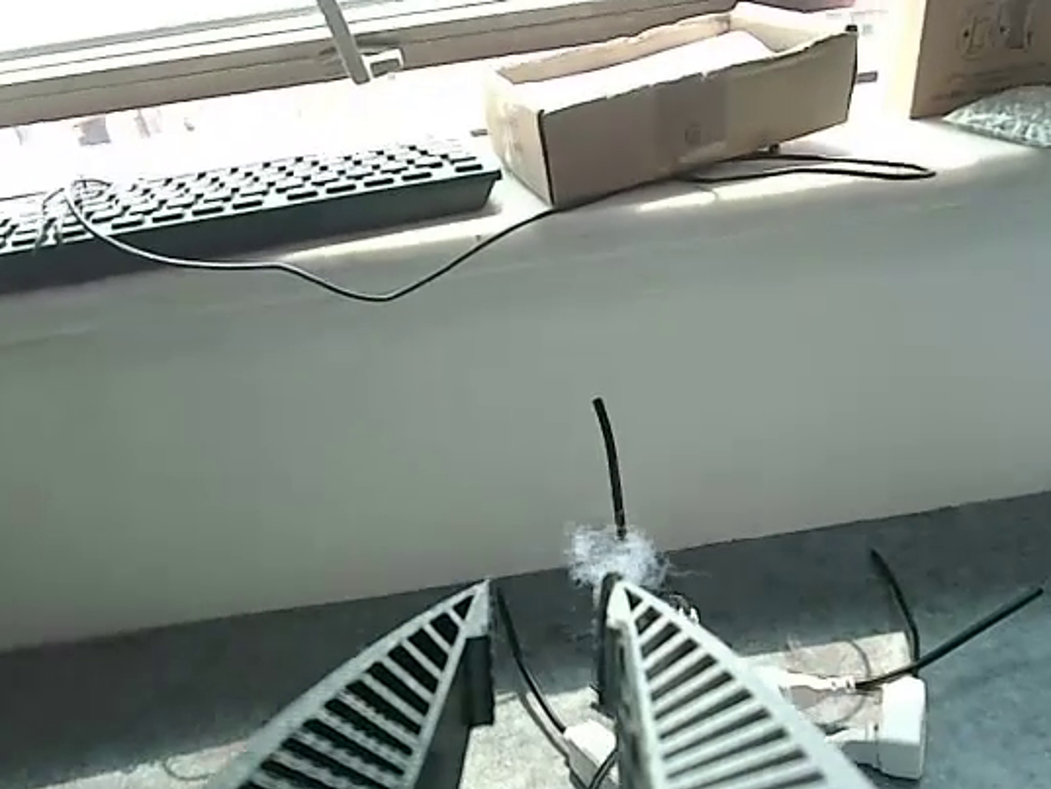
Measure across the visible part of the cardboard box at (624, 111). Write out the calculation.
True span ≈ 21.5 cm
Opposite edges: (495, 147), (856, 49)
Span in the image = √((856 − 495)² + (147 − 49)²) = 374 px
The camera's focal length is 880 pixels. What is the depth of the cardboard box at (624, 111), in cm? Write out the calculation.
Depth = focal length × true span ÷ span in the image = 880 × 21.5 ÷ 374 = 50.6 cm
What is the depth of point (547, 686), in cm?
53.2
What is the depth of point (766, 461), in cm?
58.8
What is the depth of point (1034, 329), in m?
0.547
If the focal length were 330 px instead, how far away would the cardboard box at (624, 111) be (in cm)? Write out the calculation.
Depth = focal length × true span ÷ span in the image = 330 × 21.5 ÷ 374 = 19.0 cm
